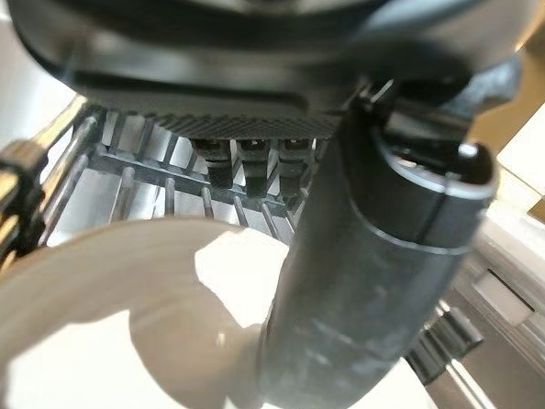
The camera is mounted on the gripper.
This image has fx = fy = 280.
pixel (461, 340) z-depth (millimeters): 131
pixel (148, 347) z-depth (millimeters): 94
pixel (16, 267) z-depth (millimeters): 94
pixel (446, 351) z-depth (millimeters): 132
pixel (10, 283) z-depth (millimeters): 89
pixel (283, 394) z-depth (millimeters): 83
